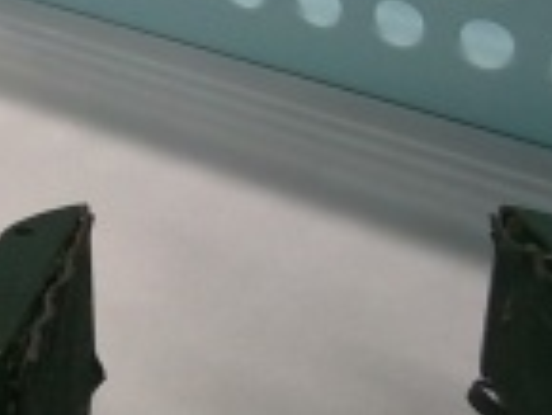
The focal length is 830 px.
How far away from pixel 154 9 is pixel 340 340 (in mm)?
81

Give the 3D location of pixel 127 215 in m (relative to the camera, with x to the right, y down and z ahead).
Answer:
(-0.027, 0.001, 0.150)

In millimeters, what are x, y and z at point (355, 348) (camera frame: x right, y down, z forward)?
(12, 22, 130)

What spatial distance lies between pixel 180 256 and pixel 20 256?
62 mm

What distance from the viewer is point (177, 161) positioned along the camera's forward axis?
0.157 m

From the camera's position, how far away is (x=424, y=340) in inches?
5.10

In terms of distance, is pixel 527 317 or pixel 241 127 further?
pixel 241 127

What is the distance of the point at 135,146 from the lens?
0.525ft

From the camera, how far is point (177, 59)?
0.174 metres

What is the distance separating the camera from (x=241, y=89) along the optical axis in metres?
0.167

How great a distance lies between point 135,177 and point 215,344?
0.040 metres

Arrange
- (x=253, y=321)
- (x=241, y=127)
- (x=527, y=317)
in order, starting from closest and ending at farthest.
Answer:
(x=527, y=317) < (x=253, y=321) < (x=241, y=127)

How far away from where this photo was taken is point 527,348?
9.1 cm

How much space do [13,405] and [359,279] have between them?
0.079 m

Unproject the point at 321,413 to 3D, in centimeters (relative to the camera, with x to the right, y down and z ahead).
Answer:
(0.7, 3.1, 12.4)

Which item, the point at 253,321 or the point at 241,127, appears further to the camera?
the point at 241,127

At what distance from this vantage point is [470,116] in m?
0.151

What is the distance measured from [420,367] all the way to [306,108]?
0.058 m

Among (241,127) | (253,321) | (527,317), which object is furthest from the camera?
(241,127)

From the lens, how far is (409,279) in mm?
137

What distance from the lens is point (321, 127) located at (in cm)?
15.9
